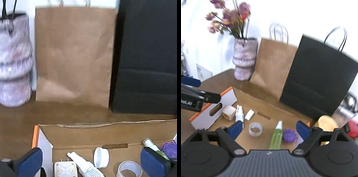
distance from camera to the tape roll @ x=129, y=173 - 33.1 centimetres
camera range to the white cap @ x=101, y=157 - 32.4 centimetres
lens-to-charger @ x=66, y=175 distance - 29.1 centimetres
